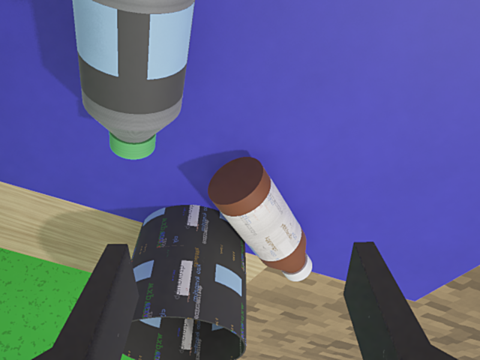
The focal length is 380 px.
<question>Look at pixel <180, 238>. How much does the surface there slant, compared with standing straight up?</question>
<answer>approximately 2 degrees</answer>
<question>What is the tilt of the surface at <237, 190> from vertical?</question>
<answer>approximately 0 degrees</answer>
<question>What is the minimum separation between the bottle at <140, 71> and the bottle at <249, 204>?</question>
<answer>approximately 57 mm</answer>
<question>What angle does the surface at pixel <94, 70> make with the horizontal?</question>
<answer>approximately 29 degrees</answer>
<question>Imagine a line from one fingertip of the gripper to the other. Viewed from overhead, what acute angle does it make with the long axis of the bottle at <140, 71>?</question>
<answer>approximately 77 degrees</answer>
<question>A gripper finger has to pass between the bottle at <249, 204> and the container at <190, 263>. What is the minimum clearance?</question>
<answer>approximately 11 mm</answer>
